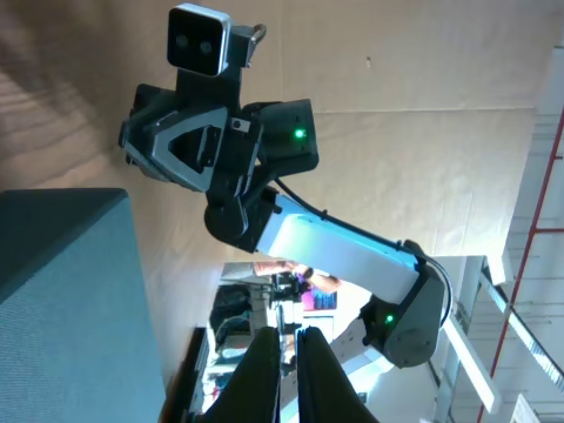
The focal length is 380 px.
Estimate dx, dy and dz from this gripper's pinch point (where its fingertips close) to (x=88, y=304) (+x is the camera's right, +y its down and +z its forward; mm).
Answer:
(-104, 16, 108)

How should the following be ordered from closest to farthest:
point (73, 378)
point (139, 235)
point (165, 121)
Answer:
1. point (73, 378)
2. point (165, 121)
3. point (139, 235)

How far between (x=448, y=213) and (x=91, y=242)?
38.37 inches

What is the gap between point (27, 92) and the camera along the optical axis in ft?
0.920

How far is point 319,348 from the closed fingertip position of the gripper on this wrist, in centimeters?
2.0

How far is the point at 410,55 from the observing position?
2.805 feet

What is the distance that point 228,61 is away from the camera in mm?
290

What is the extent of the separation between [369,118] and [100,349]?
823 millimetres

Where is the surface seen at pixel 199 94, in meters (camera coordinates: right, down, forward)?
(-0.064, -0.091, 0.298)

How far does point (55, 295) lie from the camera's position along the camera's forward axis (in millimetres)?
175

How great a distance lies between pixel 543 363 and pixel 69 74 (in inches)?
150.89

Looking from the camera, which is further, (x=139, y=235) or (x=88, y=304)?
(x=139, y=235)

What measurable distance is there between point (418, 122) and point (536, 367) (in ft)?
12.220

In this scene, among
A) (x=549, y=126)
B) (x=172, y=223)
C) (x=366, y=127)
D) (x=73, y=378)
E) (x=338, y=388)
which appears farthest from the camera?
(x=549, y=126)

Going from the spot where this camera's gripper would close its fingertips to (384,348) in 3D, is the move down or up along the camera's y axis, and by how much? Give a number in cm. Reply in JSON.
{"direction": "down", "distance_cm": 12.6}

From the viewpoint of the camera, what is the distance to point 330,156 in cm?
95.4

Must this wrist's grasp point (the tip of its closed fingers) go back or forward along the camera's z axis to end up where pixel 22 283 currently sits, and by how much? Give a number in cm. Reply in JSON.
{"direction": "forward", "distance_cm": 6.0}

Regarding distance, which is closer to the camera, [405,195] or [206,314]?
[206,314]

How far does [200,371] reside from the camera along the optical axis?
0.707m

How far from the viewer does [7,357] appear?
0.477ft

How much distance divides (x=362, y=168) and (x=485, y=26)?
0.414m

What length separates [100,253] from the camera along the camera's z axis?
217 mm

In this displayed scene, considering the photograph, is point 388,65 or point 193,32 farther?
point 388,65

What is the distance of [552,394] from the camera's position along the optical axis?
11.551 ft

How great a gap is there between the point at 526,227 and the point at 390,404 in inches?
103.78

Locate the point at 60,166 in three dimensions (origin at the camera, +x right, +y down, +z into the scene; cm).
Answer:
(-18.3, -3.7, 31.9)

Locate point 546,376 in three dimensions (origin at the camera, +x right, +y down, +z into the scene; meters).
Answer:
(2.508, 1.562, 3.502)
